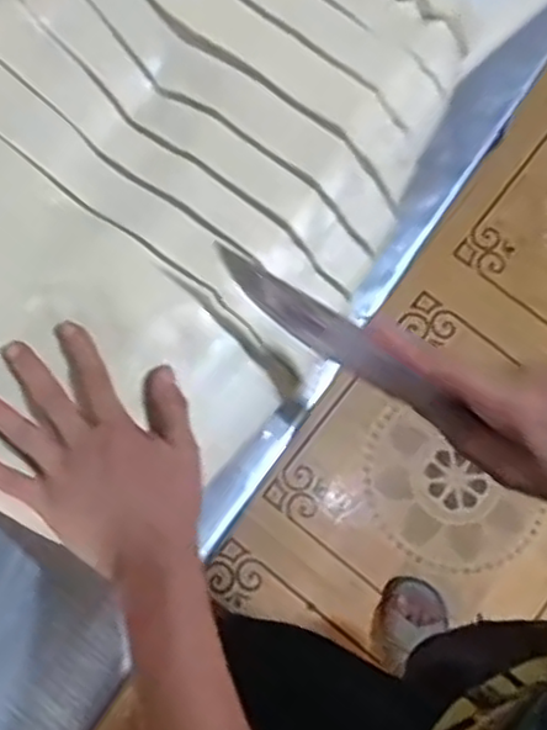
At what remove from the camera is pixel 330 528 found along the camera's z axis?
4.597 ft

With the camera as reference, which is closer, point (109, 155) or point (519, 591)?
point (109, 155)

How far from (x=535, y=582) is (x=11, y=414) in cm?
110.7

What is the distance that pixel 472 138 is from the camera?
686 mm

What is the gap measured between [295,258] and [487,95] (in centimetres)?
24.3

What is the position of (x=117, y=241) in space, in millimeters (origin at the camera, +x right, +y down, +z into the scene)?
(-120, -94, 565)

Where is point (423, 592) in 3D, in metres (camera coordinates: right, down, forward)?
(0.242, 0.388, 1.378)

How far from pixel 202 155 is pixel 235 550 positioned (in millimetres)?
914

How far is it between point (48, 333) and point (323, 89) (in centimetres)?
28.7

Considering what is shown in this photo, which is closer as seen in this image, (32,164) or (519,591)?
(32,164)

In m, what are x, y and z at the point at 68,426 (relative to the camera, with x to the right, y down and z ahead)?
(-0.144, 0.042, 0.514)

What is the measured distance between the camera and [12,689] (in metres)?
0.52

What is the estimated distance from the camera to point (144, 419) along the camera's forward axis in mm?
534

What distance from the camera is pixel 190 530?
493mm

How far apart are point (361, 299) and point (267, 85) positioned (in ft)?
0.60

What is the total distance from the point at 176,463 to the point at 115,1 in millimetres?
373

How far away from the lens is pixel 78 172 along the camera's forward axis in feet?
1.88

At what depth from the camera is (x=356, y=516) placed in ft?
4.62

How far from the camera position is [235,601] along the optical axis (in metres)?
1.33

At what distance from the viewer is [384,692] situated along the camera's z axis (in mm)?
721
